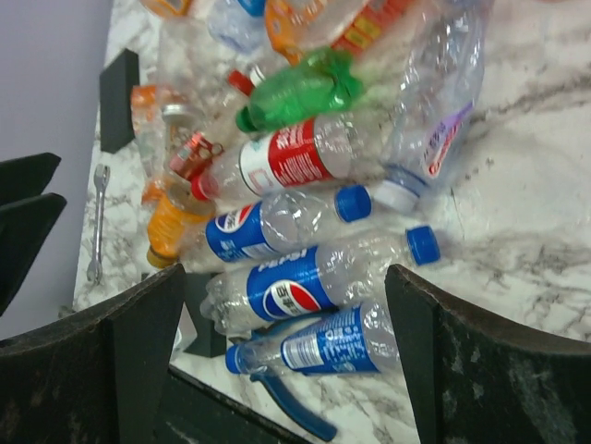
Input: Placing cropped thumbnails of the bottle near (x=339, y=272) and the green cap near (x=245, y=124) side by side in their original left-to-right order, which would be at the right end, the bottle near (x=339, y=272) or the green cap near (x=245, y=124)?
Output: the bottle
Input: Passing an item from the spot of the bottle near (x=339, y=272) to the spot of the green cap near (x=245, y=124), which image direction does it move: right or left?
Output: left
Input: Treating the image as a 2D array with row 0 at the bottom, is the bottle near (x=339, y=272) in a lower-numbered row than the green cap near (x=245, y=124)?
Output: yes
